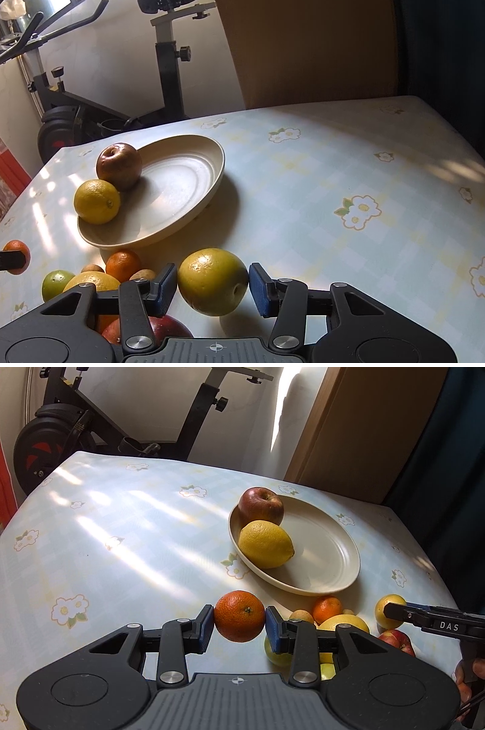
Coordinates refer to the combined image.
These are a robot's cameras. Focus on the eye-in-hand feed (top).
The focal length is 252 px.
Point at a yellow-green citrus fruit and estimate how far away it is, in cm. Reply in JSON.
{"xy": [213, 281], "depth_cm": 12.8}
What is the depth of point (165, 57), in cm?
66.6
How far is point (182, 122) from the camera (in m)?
0.455
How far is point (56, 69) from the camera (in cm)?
70.9
